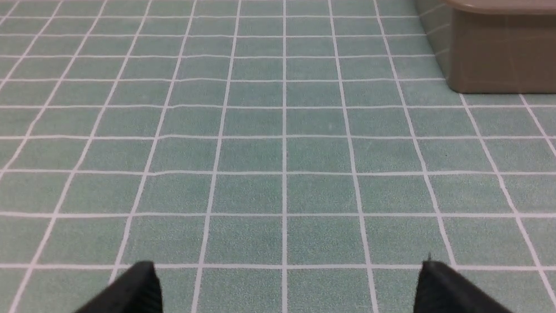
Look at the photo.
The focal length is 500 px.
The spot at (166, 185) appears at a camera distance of 0.340 meters.
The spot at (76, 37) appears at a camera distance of 0.488 meters.
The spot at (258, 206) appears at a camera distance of 0.326 meters.
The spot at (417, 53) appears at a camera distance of 0.470 meters.
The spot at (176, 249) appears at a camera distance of 0.300 meters.
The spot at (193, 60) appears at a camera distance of 0.459 meters.
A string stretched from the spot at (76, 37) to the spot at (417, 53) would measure 0.322 meters.
